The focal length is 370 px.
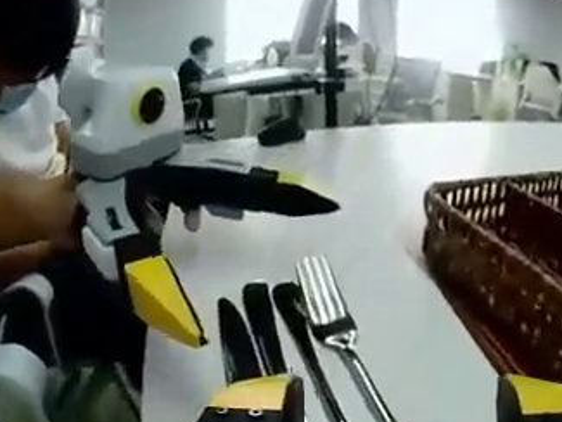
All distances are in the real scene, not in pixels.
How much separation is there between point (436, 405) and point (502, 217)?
8.40 inches

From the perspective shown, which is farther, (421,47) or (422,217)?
(421,47)

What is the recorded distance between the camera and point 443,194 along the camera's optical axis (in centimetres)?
29.6

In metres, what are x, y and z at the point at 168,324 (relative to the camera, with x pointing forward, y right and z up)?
(0.167, -0.057, -0.052)

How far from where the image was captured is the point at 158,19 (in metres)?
3.516

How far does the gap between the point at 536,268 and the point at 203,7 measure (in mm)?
4184

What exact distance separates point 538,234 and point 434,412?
0.625 ft

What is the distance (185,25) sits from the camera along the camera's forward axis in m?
3.580

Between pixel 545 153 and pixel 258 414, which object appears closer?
pixel 258 414

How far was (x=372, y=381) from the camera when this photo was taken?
18.0 centimetres

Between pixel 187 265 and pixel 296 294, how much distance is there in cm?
12.1

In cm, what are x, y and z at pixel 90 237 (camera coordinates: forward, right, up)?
(18.9, -11.1, -1.4)

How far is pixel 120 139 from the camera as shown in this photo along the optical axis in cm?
22.4

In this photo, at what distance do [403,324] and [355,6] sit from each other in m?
4.113

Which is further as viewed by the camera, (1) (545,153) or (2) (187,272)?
(1) (545,153)

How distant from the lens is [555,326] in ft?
0.476

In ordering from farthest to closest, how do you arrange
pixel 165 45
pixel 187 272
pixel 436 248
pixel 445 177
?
pixel 165 45 → pixel 445 177 → pixel 187 272 → pixel 436 248

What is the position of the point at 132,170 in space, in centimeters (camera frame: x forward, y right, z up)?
(23.9, -10.5, 2.8)

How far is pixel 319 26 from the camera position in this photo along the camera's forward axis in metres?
0.828

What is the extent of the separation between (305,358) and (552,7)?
5.722 m

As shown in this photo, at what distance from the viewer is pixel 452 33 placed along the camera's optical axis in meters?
3.706

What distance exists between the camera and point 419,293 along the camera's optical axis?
0.251 m

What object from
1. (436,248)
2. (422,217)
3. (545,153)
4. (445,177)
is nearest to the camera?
(436,248)
